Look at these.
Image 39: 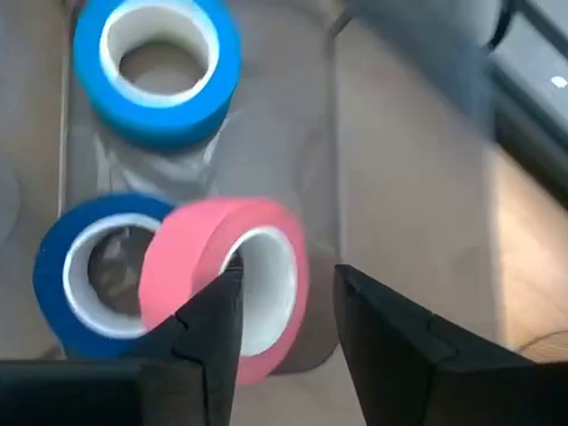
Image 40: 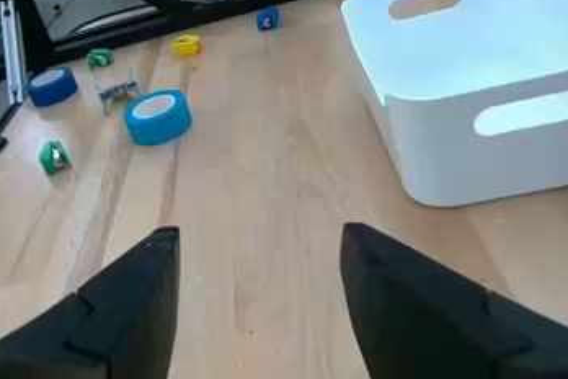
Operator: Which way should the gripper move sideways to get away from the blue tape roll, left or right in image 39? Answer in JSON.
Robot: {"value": "right"}
